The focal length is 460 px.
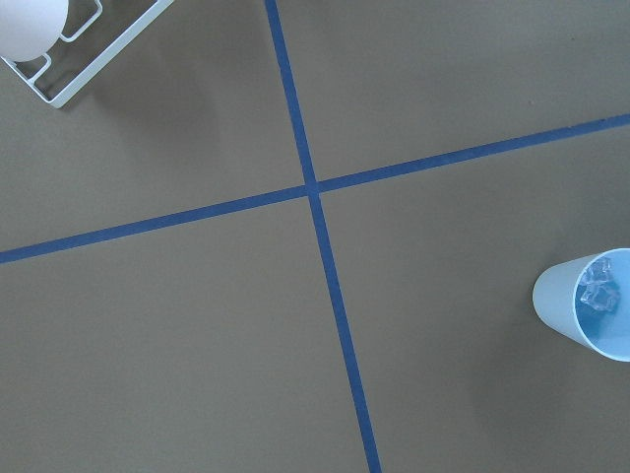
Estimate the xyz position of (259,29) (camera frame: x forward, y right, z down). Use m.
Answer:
(0.408, -0.050, -0.187)

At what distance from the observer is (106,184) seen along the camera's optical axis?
0.400 m

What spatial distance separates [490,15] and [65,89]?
379mm

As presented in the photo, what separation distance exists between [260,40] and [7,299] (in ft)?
1.036

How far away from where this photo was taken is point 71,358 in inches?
15.44

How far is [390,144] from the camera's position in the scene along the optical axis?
0.402m

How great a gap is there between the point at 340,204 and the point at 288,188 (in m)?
0.047

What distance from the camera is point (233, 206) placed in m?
0.399

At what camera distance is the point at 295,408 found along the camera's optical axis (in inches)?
15.34

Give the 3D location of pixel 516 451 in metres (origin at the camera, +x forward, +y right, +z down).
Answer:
(0.388, 0.171, 0.181)

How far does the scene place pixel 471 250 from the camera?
1.302 feet

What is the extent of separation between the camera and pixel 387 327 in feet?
1.290

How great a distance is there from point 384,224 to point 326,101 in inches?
4.70

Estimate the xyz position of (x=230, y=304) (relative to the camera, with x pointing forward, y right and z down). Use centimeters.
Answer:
(39.4, -7.3, 5.7)

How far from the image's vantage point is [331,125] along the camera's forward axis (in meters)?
0.403

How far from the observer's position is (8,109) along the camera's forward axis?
0.403 meters

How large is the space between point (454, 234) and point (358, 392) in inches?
6.27

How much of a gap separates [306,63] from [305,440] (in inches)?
12.89
